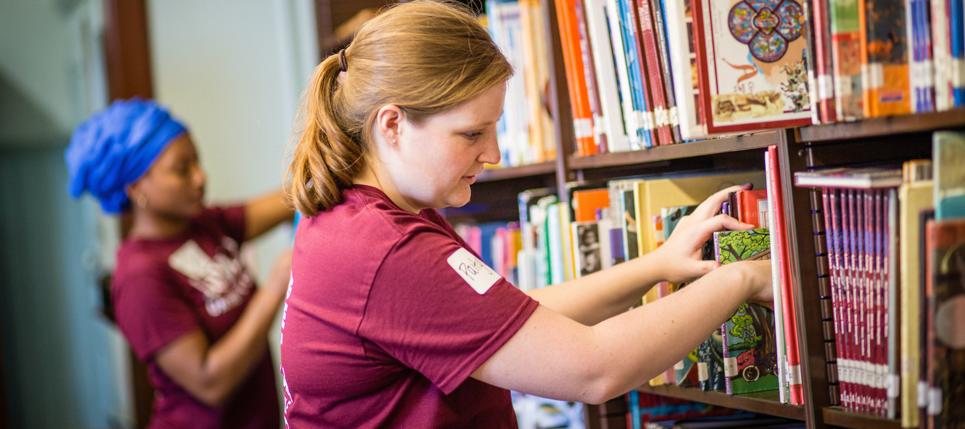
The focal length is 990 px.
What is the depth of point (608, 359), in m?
1.092
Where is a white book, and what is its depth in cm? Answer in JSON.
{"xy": [778, 297], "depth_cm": 117.5}
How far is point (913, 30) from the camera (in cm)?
103.1
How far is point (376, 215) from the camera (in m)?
1.123
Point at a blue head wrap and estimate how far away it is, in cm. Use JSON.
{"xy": [118, 150], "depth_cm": 195.7}
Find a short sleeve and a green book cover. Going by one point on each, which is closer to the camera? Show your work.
Short sleeve: at (438, 310), depth ≈ 108.2 cm
Green book cover: at (747, 321), depth ≈ 124.6 cm
Compare the depths: 108.2 < 124.6
Closer to the camera: short sleeve
